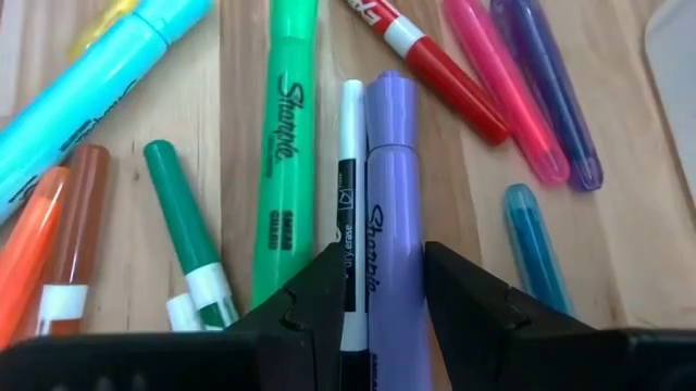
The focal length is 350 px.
In the horizontal range covered by the green marker at pixel column 194, row 246 and the orange marker at pixel column 25, row 253, is the orange marker at pixel column 25, row 253 at the right or left end?
left
If you removed whichever of the purple marker at pixel column 397, row 316 or the green marker at pixel column 194, row 246 is further left in the image, which would remain?
the purple marker
Someone told to hand over the left one of the orange marker at pixel column 25, row 253 and the purple marker at pixel column 397, row 316, as seen in this photo, gives the orange marker at pixel column 25, row 253. Was that wrong?
no
